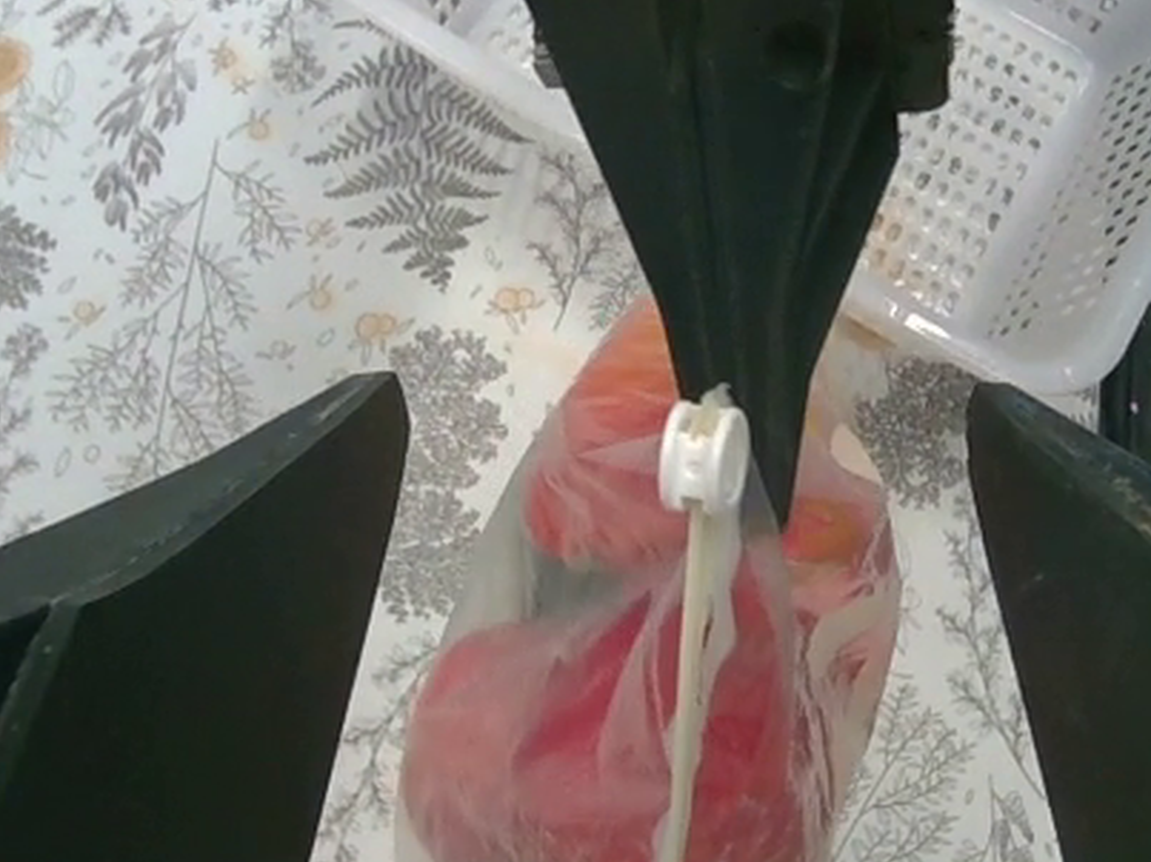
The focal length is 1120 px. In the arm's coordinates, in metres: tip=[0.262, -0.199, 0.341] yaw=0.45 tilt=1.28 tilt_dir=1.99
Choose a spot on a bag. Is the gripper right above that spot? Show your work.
Bag: pixel (629, 772)
Spot straight below the gripper: (671, 430)
Gap right in the image ~ 0.001 m
Gap up in the image ~ -0.047 m
Image right, in the arm's axes = (cos(yaw), sin(yaw)) = (cos(0.45), sin(0.45)) = (0.900, 0.435)
Image up, in the arm's axes = (-sin(yaw), cos(yaw)) = (-0.435, 0.900)
Move = gap right * image right + gap up * image up = 0.001 * (0.900, 0.435) + (-0.047) * (-0.435, 0.900) = (0.021, -0.042) m
Goal = tip + move = (0.262, -0.199) + (0.021, -0.042) = (0.283, -0.241) m
Distance to move = sqrt(0.021**2 + (-0.042)**2) = 0.047 m
Lined up (within 0.02 m)? 0.047 >= 0.02, so no
